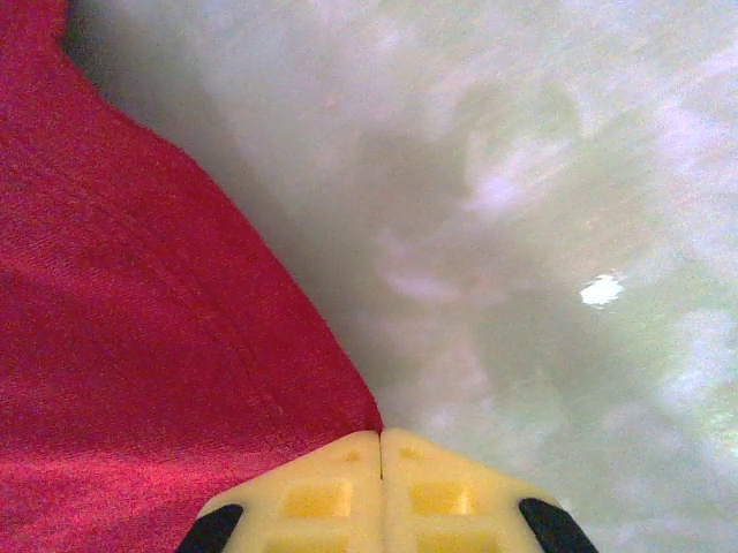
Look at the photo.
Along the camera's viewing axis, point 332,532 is 58 mm out.
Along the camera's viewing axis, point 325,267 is 100 mm out.
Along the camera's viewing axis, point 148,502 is 120 mm out.
